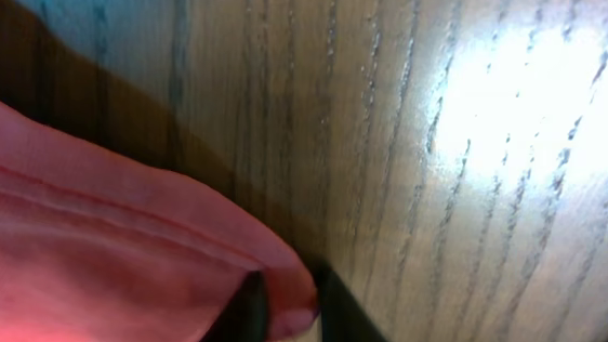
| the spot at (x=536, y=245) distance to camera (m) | 0.084 |
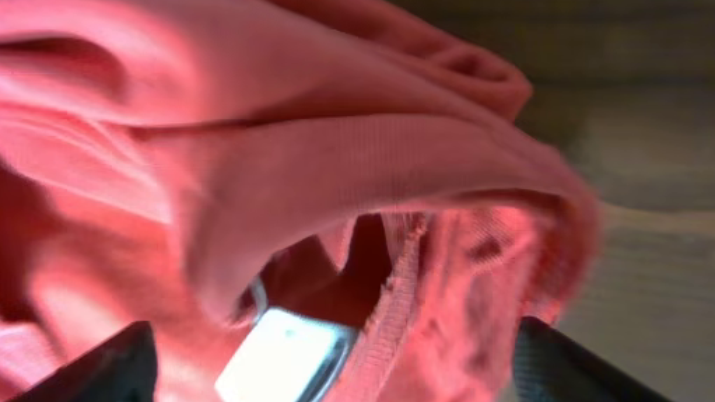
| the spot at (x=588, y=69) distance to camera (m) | 0.130 |
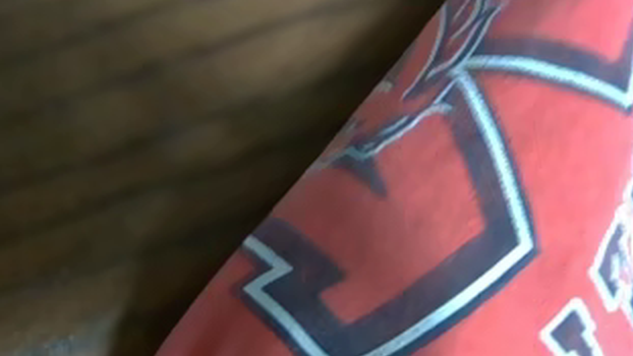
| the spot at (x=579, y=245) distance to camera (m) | 0.145 |
